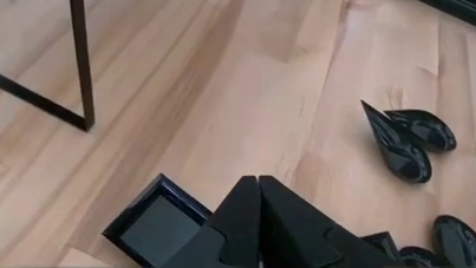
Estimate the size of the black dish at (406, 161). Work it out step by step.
Physical size ≈ 8.3 cm
Edge pixels: (366, 116), (426, 181)
Apparent size = sqrt((426 - 366)^2 + (181 - 116)^2) = 88 px
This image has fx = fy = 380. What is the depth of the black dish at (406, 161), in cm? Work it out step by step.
Depth = focal length * physical size / apparent size = 380 * 8.3 / 88 = 35.8 cm
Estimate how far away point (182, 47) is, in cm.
39.8
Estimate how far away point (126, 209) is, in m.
0.270
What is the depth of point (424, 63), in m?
0.491
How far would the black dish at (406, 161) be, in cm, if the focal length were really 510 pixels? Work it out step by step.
Depth = focal length * physical size / apparent size = 510 * 8.3 / 88 = 48.1 cm
